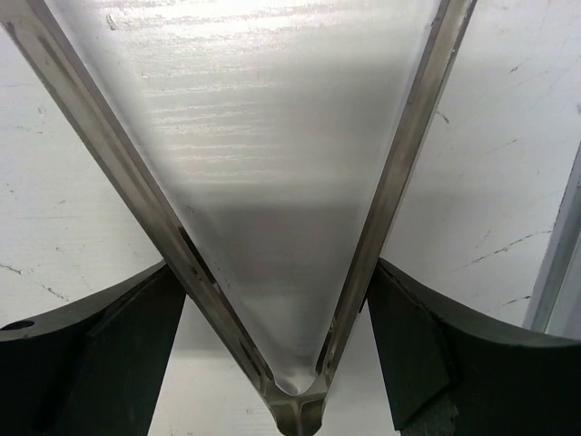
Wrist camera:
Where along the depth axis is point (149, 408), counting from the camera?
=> Roughly 4.3 inches
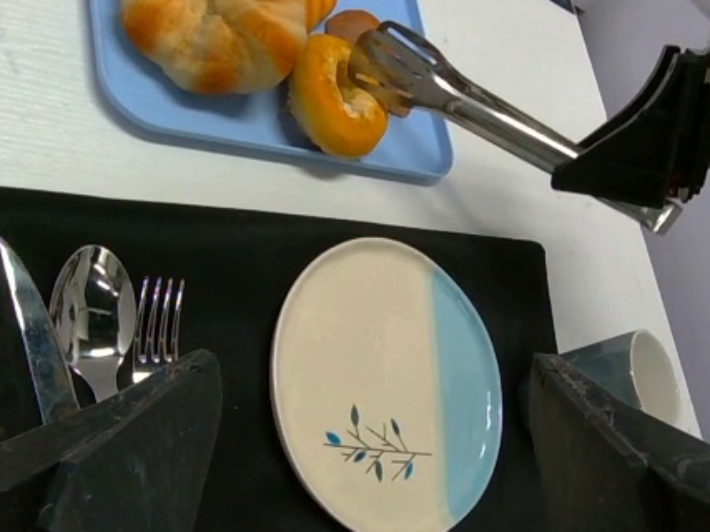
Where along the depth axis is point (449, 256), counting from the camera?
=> Roughly 21.0 inches
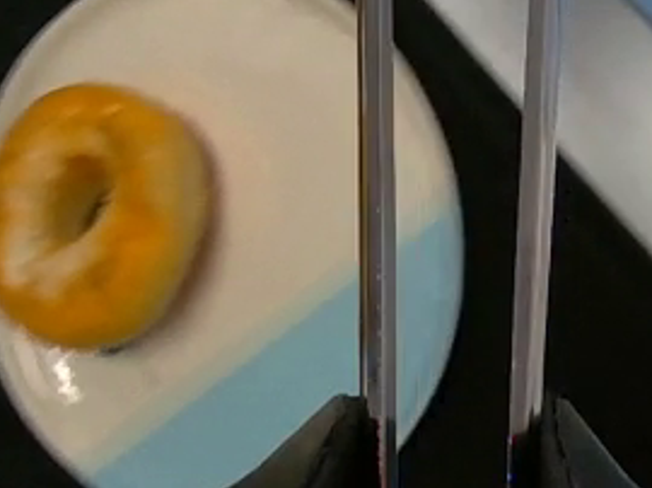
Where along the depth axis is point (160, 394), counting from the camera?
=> Roughly 14.7 inches
